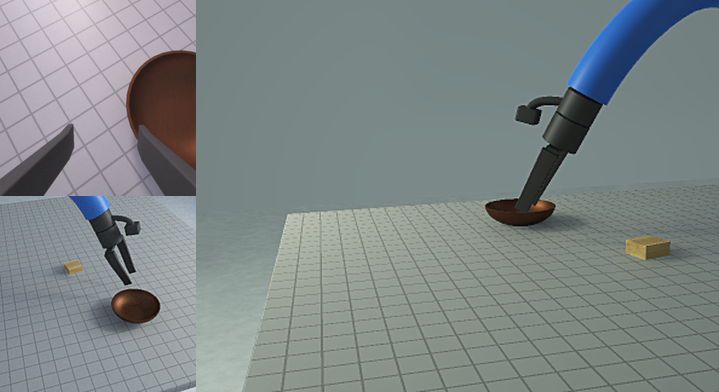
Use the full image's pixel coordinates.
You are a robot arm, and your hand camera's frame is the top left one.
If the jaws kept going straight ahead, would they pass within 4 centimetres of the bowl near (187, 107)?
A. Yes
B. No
B.
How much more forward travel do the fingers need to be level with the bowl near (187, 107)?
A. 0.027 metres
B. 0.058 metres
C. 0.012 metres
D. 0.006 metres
B.
